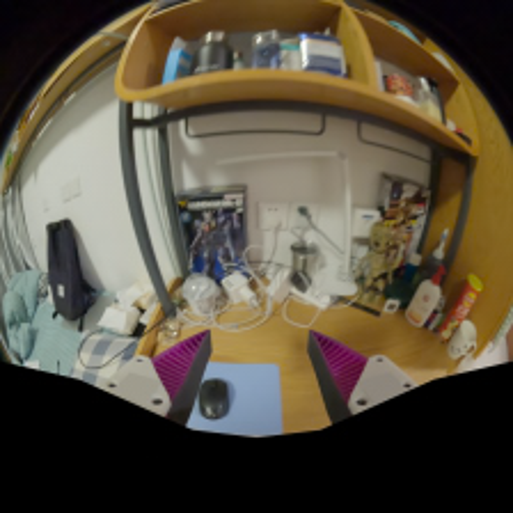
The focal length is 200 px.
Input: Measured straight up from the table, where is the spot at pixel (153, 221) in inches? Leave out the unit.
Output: 8.7
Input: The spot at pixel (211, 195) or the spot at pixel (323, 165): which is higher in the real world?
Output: spot at pixel (323, 165)
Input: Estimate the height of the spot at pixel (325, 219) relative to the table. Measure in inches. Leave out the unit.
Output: 7.8
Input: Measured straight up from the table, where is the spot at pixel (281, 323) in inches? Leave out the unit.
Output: 0.0
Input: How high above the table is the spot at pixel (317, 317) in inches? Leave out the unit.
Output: 0.0
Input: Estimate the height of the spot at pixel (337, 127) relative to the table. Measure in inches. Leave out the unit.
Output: 19.2
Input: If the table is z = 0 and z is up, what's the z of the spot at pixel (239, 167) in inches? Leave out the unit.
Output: 14.2
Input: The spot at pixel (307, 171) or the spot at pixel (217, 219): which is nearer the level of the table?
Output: spot at pixel (217, 219)
